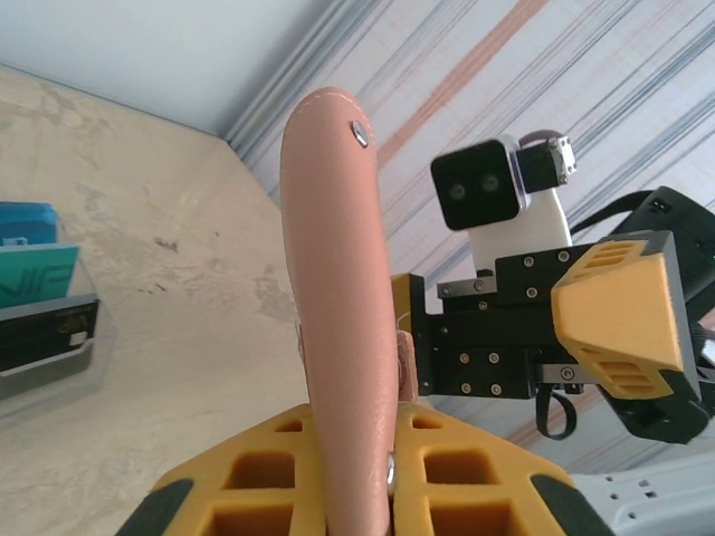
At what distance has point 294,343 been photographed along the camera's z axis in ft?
1.79

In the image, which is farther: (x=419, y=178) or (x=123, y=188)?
(x=419, y=178)

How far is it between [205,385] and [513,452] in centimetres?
37.1

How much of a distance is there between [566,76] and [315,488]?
78.0 cm

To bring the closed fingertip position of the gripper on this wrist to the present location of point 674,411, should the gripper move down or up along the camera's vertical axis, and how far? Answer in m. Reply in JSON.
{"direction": "down", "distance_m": 0.053}

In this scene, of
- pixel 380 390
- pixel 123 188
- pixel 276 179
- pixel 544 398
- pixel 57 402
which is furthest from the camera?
pixel 276 179

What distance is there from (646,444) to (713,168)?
41.9 centimetres

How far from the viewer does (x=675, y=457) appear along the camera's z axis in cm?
63.2

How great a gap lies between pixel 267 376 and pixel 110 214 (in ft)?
0.79

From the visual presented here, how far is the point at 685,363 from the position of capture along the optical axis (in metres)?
0.13

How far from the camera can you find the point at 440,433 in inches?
3.02

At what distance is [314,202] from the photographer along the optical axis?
0.217ft

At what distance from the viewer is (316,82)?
2.776 ft

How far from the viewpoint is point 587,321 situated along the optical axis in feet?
0.41

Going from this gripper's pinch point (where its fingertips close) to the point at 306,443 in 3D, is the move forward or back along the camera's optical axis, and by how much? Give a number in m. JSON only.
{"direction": "back", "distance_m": 0.021}

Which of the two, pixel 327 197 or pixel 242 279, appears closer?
pixel 327 197

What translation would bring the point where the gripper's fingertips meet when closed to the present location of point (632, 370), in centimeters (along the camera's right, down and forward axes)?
(8.6, -0.2, 4.0)

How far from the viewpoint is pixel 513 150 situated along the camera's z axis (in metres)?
0.21

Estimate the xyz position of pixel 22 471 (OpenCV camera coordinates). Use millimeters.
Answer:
(-193, 121, 252)

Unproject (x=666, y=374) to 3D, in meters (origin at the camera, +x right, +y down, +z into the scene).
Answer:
(0.094, 0.033, 0.129)

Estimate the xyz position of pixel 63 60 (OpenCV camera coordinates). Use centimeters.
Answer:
(-42.2, -29.7, 62.6)

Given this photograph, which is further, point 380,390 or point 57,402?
point 57,402

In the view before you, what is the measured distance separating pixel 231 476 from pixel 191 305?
42.1 cm

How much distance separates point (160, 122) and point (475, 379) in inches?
26.62

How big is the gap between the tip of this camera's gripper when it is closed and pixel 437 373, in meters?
0.15

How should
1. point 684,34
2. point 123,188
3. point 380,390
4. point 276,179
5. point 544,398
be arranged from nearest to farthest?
1. point 380,390
2. point 544,398
3. point 123,188
4. point 684,34
5. point 276,179

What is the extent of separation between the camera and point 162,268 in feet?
1.52
